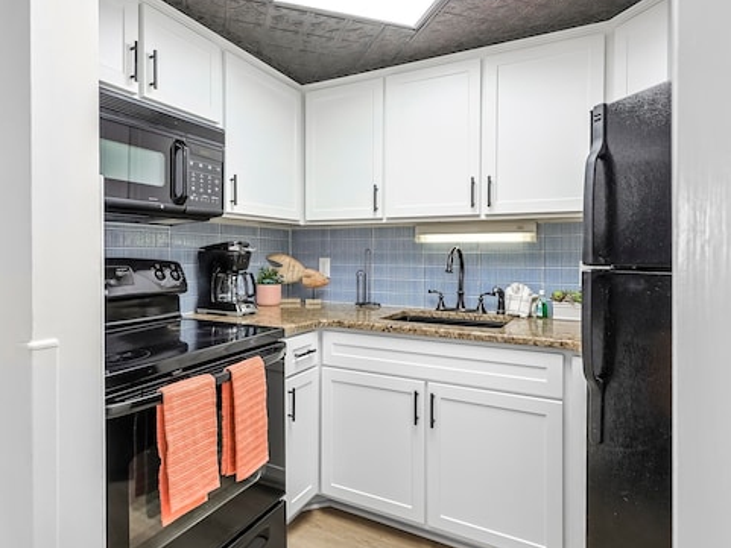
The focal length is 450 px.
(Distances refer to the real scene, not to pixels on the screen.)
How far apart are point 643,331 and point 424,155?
1563mm

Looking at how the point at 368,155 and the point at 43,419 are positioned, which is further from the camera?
the point at 368,155

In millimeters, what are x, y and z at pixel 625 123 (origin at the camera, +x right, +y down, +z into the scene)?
(619, -359, 1096)

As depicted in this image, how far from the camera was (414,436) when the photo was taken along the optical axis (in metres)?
2.01

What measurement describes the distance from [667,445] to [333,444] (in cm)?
154

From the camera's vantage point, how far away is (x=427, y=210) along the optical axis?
236 cm

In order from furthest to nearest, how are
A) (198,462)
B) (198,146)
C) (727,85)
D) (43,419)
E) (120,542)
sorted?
(198,146) → (198,462) → (120,542) → (43,419) → (727,85)

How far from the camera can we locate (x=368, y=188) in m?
2.51

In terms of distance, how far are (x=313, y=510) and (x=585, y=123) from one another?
223 cm

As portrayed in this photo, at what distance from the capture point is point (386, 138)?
2461mm

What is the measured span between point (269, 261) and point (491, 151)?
1372 millimetres

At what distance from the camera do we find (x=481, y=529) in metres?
1.87

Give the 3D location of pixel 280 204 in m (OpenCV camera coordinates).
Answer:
(-0.47, -0.39, 2.49)

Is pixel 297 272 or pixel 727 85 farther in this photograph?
pixel 297 272

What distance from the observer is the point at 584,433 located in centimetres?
168

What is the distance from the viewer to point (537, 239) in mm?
2397

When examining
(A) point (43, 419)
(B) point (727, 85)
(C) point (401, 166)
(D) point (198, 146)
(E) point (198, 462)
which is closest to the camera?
(B) point (727, 85)

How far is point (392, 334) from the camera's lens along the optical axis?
205cm

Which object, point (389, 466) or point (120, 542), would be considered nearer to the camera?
point (120, 542)

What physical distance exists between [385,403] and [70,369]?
139cm

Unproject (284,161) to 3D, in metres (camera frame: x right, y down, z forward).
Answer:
(-0.46, -0.63, 2.53)

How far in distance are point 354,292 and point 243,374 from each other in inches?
54.7

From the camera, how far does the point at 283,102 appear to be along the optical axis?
2.51m
